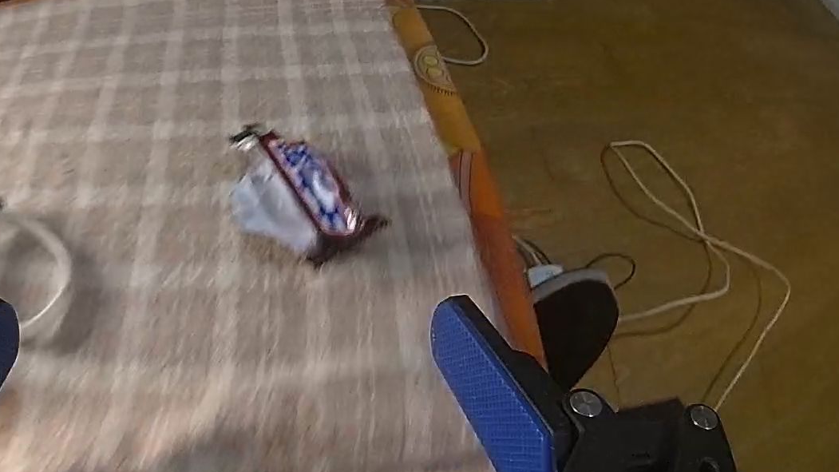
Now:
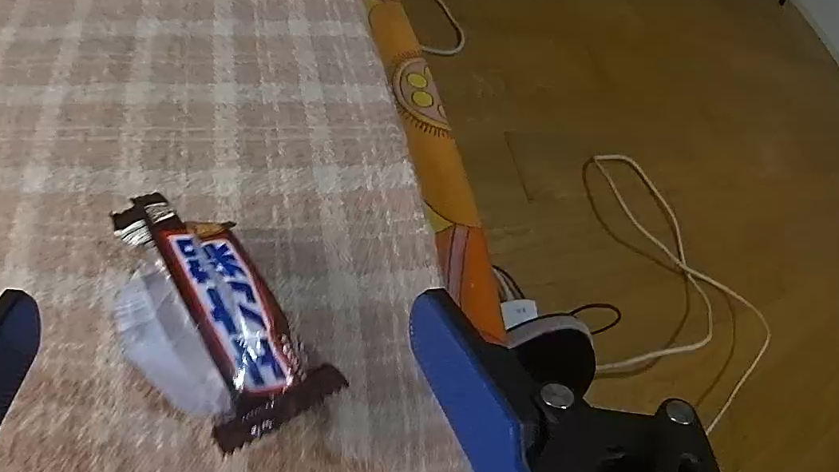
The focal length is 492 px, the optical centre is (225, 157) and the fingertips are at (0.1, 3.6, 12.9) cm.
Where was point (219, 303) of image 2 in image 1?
[304, 180]
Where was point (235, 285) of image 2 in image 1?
[314, 167]
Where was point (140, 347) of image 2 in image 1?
[250, 222]
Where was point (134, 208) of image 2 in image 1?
[244, 131]
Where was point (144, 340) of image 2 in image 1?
[252, 218]
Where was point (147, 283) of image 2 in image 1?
[253, 182]
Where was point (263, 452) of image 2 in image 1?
[339, 285]
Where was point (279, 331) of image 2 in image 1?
[344, 196]
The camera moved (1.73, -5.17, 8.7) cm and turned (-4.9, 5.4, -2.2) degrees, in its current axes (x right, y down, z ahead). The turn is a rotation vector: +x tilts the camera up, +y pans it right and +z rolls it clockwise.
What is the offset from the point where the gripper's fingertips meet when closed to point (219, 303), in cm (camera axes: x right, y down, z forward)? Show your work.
Match in image 1: (304, 180)
Lens distortion: small
With the camera's turn undone = (304, 180) rotated by (4.9, -5.4, 2.2) degrees = (257, 140)
Shift in y = 140 − 303 = -163 px
Pixels from centre = 140 − 157 = -17 px
Depth = (focal length × move down − pixels from centre × move ahead) / shift = (492 × (-5.17) − (-17) × 8.7) / (-163) = (-2543.64 − (-147.9)) / (-163) = -2395.74 / (-163) = 14.7 cm
Right of the camera = (x − centre x) × depth / focal length = (219 − 225) × 14.7 / 492 = -0.2 cm
Down from the camera = (y − centre y) × depth / focal length = (303 − 157) × 14.7 / 492 = 4.4 cm
From the fingertips = (right, down, depth) − fingertips = (-0.2, 4.4, 14.7) − (0.1, 3.6, 12.9) = (-0.3, 0.8, 1.8) cm
Between the fingers? maybe
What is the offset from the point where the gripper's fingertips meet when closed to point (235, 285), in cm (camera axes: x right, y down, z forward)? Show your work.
Match in image 1: (314, 167)
Lens distortion: small
With the camera's turn undone = (314, 167) rotated by (4.9, -5.4, 2.2) degrees = (267, 127)
Shift in y = 127 − 285 = -158 px
Pixels from centre = 127 − 157 = -30 px
Depth = (focal length × move down − pixels from centre × move ahead) / shift = (492 × (-5.17) − (-30) × 8.7) / (-158) = (-2543.64 − (-261)) / (-158) = -2282.64 / (-158) = 14.4 cm
Right of the camera = (x − centre x) × depth / focal length = (235 − 225) × 14.4 / 492 = 0.3 cm
Down from the camera = (y − centre y) × depth / focal length = (285 − 157) × 14.4 / 492 = 3.7 cm
From the fingertips = (right, down, depth) − fingertips = (0.3, 3.7, 14.4) − (0.1, 3.6, 12.9) = (0.2, 0.1, 1.5) cm
Between the fingers? maybe
